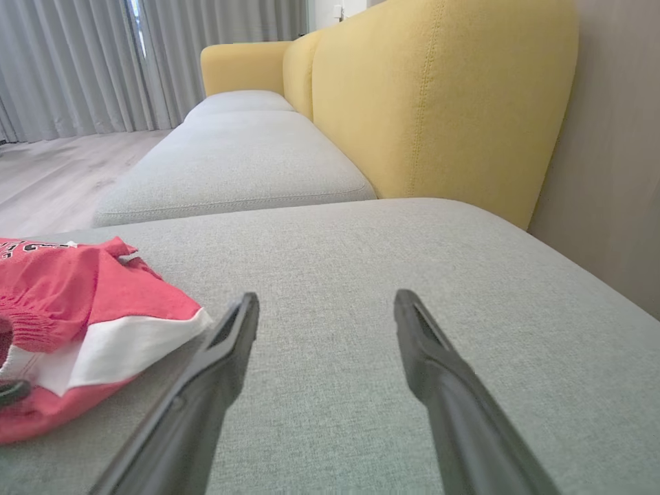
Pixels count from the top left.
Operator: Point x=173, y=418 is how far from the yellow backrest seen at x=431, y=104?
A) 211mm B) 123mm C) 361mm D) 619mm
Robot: D)
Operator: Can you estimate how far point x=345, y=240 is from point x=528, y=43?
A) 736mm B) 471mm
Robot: B)
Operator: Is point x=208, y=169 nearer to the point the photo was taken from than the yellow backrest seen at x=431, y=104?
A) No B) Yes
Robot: A)
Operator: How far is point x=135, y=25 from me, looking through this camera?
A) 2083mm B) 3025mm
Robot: B)
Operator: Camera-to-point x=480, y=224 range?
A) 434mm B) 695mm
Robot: A)
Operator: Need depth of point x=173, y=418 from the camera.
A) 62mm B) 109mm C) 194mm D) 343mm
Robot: A)
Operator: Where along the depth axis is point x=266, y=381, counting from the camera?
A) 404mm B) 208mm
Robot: B)
